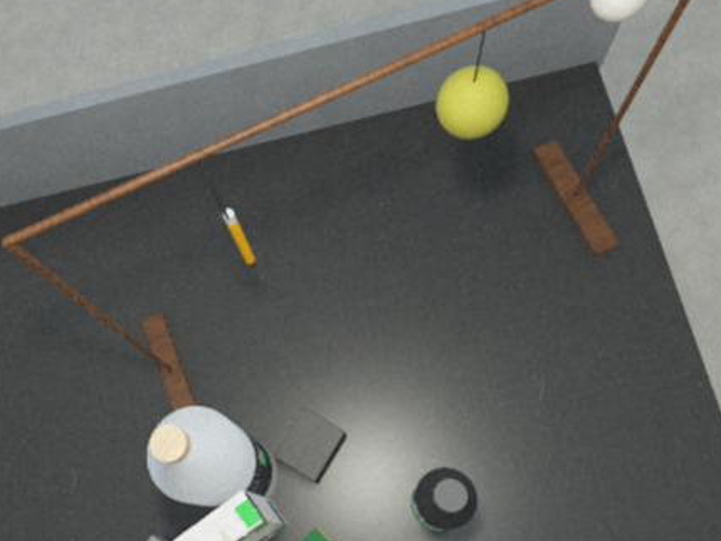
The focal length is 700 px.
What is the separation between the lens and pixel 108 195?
488 mm

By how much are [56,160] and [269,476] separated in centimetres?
50.9

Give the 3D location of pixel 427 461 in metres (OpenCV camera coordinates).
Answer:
(0.079, 0.227, 0.826)

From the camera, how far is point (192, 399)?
2.787 feet

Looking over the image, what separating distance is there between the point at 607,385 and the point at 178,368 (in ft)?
1.694

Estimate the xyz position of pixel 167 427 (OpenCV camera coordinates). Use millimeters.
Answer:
(-156, 127, 539)

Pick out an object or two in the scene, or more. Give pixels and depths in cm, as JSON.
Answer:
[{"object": "bottle", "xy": [444, 499], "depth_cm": 64.9}]

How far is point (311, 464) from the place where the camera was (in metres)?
0.781

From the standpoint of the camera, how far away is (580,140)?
971 mm

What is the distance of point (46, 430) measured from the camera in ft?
2.789

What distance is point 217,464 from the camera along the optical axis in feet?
1.904

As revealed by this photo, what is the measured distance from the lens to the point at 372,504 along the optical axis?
0.808 metres

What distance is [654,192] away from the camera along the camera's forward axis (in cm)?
182.4
